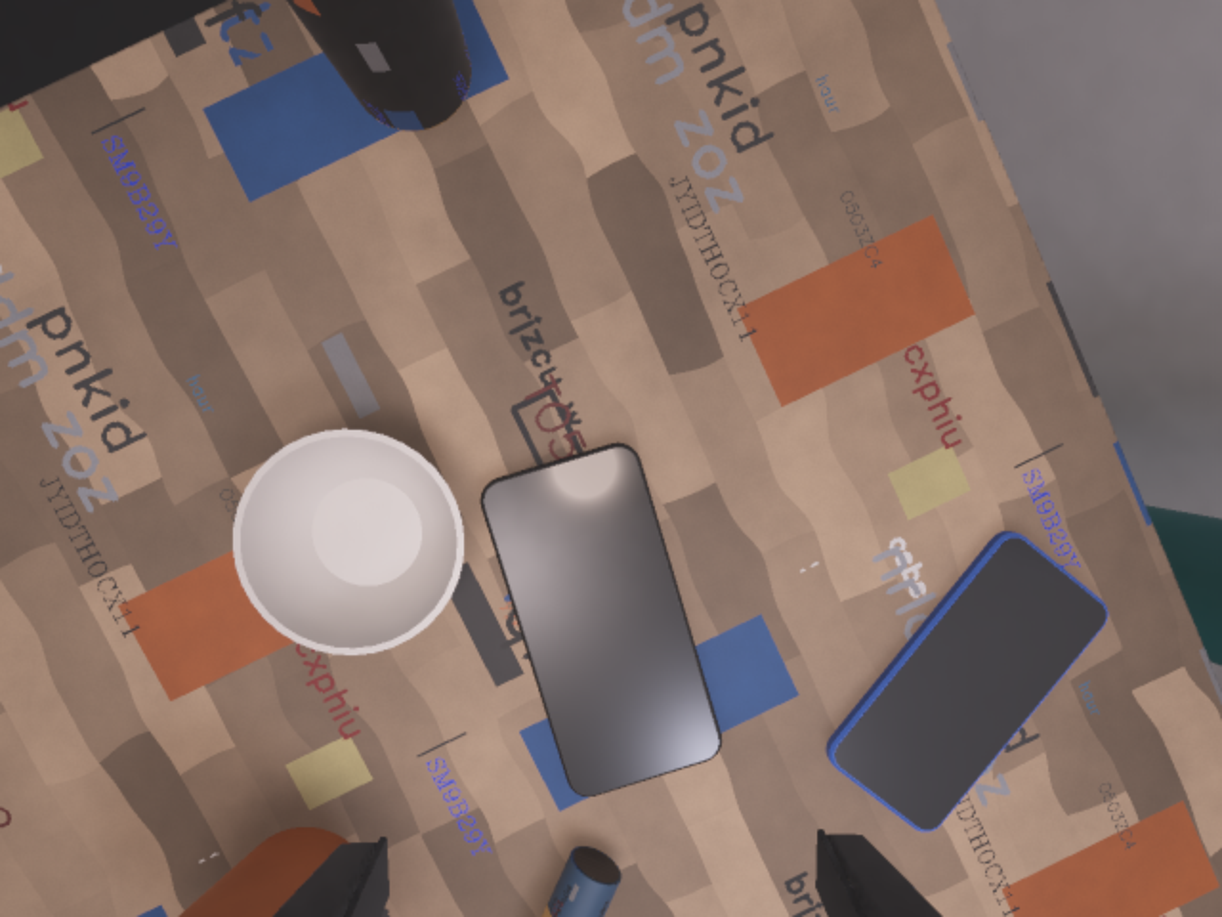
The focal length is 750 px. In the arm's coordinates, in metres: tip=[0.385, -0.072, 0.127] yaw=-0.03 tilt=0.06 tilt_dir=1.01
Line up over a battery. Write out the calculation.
Battery: at (585, 885)
Going straight down, the gripper lands at: (586, 570)
Error right in the picture: about -0.002 m
Error up in the picture: about -0.139 m
Picture right, in the arm's axes = (cos(yaw), sin(yaw)) = (cos(-0.03), sin(-0.03)) = (1.000, -0.030)
Picture up, in the arm's axes = (-sin(yaw), cos(yaw)) = (0.030, 1.000)
Move = error right * picture right + error up * picture up = -0.002 * (1.000, -0.030) + (-0.139) * (0.030, 1.000) = (-0.006, -0.139) m
New position = tip + move = (0.385, -0.072) + (-0.006, -0.139) = (0.379, -0.211) m
Distance to move = sqrt((-0.006)^2 + (-0.139)^2) = 0.139 m
Lined up before moving (within 0.02 m)? 0.139 >= 0.02, so no
